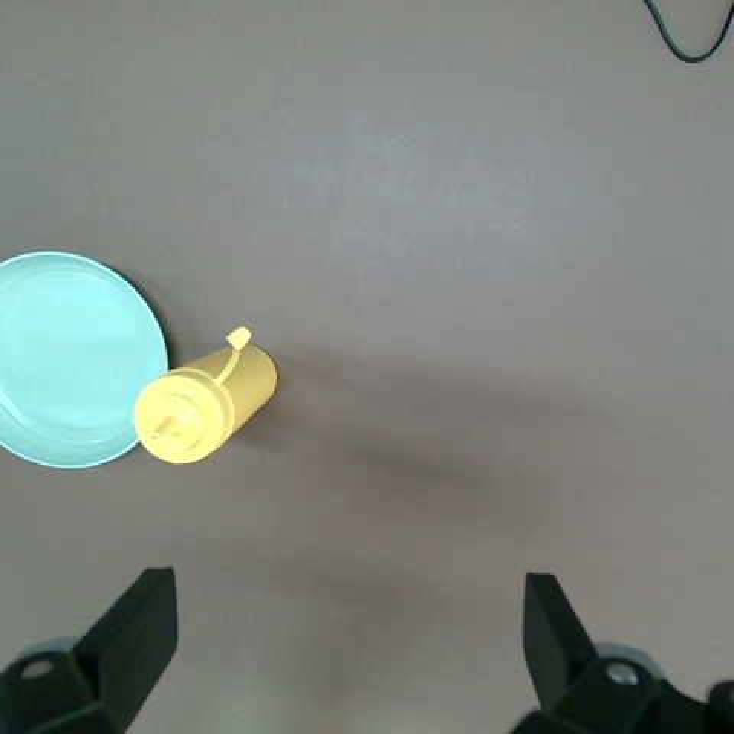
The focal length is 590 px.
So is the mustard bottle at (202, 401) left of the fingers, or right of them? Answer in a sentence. The side of the gripper that the mustard bottle at (202, 401) is on is the left.
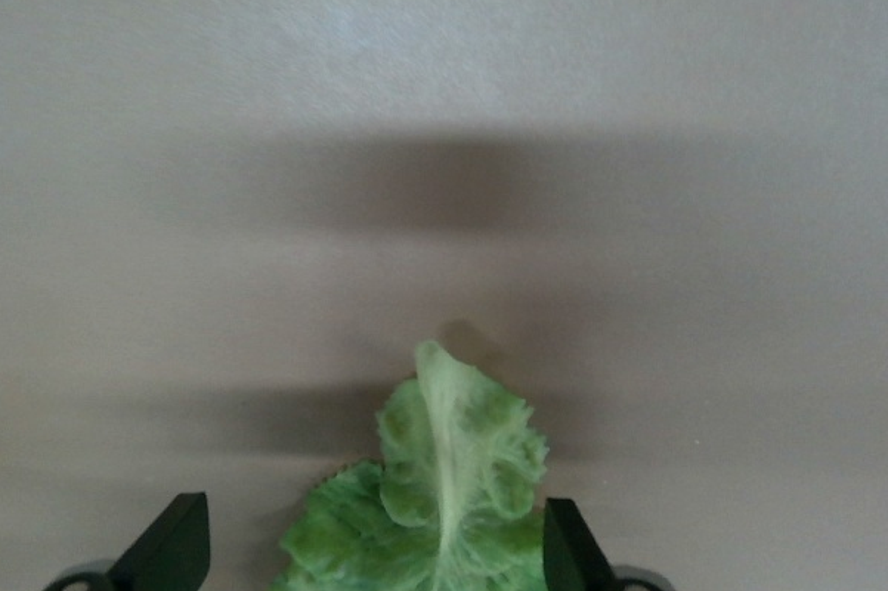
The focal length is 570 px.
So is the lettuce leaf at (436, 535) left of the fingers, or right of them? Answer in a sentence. The side of the gripper that the lettuce leaf at (436, 535) is on is the right.
